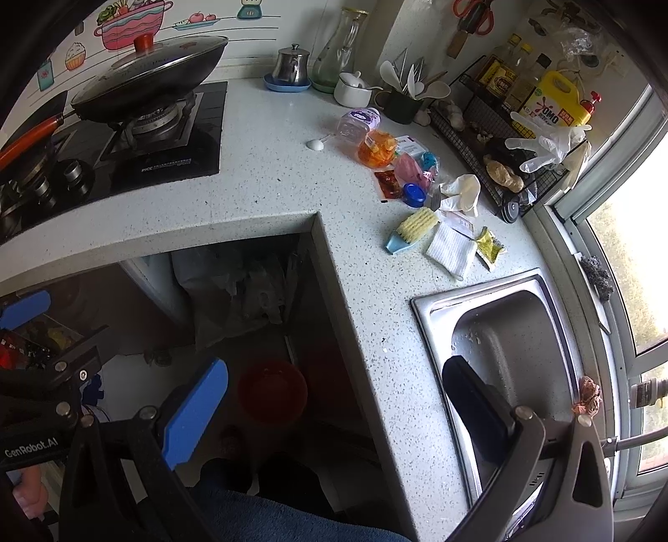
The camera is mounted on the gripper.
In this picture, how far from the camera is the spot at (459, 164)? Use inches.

22 inches or so.

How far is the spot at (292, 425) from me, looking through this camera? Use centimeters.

Around 88 centimeters.

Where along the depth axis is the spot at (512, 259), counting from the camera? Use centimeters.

Approximately 44 centimeters.

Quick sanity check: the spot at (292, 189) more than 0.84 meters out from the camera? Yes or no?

no

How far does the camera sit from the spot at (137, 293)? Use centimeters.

43 centimeters from the camera.

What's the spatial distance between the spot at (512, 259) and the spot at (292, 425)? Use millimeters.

Straight line: 914 millimeters.

